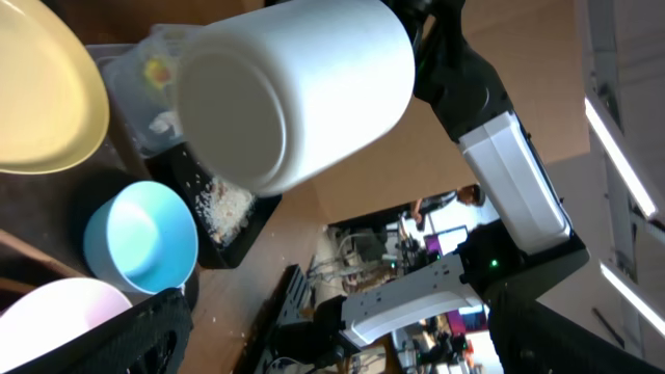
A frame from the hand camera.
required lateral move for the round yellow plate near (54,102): left
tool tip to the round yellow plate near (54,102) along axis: 0.262 metres
